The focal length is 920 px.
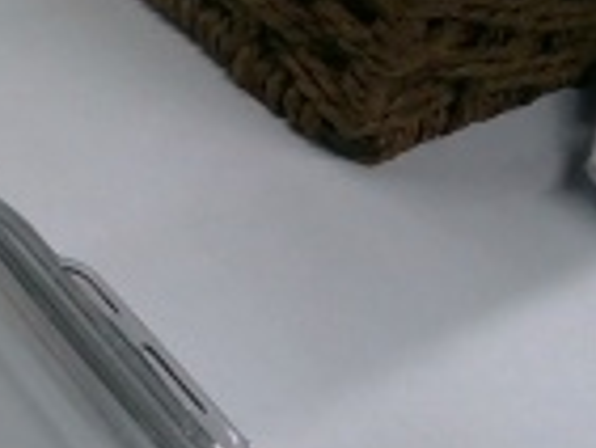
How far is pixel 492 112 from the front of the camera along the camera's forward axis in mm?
209

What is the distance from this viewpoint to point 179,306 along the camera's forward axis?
14.0cm

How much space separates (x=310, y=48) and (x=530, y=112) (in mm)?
67

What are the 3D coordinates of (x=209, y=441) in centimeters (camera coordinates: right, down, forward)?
(-1.2, 2.9, 12.2)

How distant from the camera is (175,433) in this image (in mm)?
120

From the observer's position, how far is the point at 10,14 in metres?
0.185

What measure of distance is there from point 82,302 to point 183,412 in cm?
2.3

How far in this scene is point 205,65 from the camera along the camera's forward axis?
192mm

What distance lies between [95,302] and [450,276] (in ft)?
0.214

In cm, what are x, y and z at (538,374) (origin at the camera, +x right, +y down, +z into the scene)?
(3.9, 2.5, 15.6)

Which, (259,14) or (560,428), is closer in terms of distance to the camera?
(560,428)

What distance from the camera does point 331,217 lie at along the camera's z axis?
169mm

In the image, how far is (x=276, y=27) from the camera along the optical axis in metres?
0.179

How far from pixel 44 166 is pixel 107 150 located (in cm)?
1.3

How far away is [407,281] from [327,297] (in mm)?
17

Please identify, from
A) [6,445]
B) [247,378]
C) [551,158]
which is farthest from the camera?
[551,158]

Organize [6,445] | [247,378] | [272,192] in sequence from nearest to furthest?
[6,445]
[247,378]
[272,192]

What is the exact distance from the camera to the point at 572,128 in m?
0.221

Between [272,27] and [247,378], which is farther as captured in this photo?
[272,27]

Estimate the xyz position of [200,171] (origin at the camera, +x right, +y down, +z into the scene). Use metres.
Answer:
(-0.018, -0.009, 0.166)

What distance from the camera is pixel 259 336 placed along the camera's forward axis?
0.462ft

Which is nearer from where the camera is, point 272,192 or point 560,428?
point 560,428

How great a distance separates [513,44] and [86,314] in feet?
0.355
